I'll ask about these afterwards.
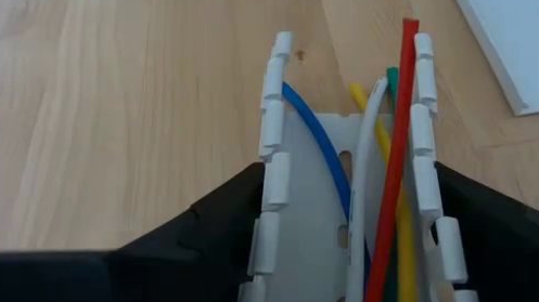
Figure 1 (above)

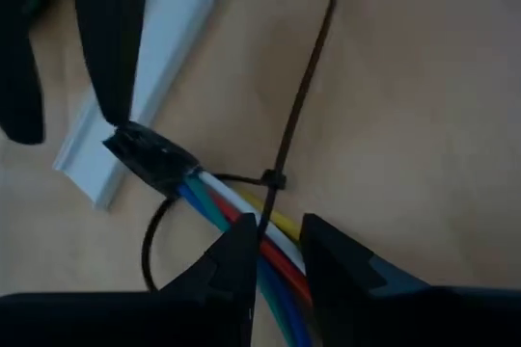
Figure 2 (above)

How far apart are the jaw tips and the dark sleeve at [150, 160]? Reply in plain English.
Approximately 5.9 centimeters.
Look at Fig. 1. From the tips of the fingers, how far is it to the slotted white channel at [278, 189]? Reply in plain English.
Approximately 3.1 centimeters.
